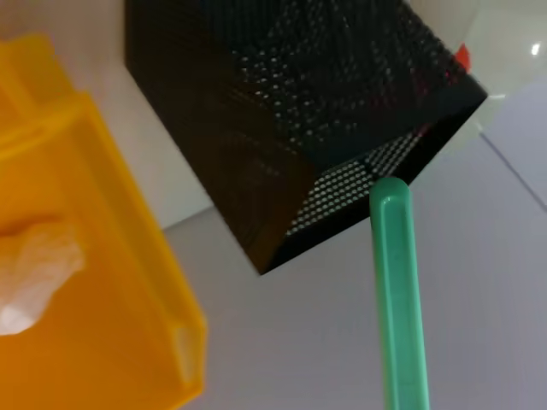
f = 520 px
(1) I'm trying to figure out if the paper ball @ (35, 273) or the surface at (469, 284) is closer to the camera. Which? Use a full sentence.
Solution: Of the two, the paper ball @ (35, 273) and the surface at (469, 284), the one nearest the camera is the paper ball @ (35, 273).
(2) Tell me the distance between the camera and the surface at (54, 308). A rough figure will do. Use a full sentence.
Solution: In camera coordinates, the surface at (54, 308) has a depth of 0.31m.
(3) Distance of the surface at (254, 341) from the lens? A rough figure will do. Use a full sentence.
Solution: The surface at (254, 341) is at a depth of 0.38m.
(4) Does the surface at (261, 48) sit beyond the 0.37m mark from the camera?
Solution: No.
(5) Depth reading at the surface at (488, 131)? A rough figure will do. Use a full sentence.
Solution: Relative to the camera, the surface at (488, 131) sits at a depth of 0.50m.
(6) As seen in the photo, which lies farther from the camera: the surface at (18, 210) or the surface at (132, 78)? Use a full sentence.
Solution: Of the surface at (18, 210) and the surface at (132, 78), the one farther from the camera is the surface at (18, 210).
